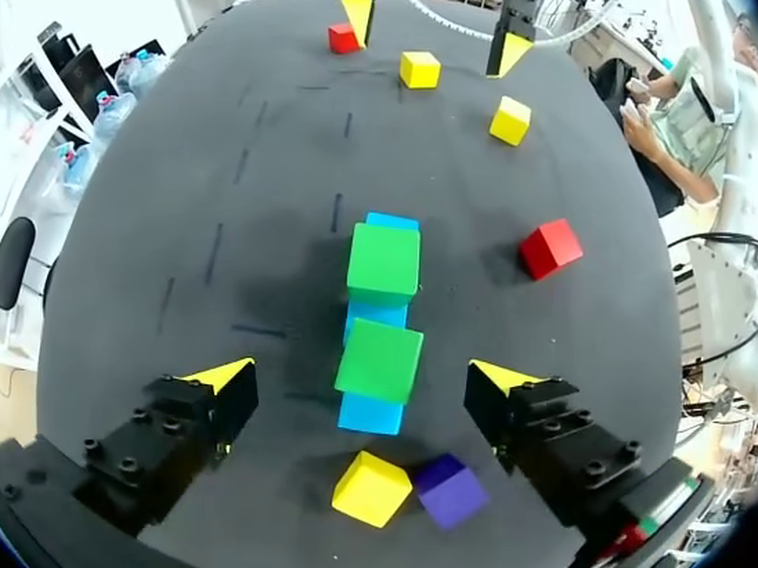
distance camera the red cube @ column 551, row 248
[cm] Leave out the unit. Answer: 16.0
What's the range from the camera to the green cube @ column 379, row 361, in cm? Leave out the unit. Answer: 10.9
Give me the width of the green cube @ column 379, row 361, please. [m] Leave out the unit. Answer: 0.029
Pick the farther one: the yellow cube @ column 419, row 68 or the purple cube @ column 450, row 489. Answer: yellow cube
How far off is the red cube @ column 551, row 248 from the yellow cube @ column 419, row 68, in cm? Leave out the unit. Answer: 20.3
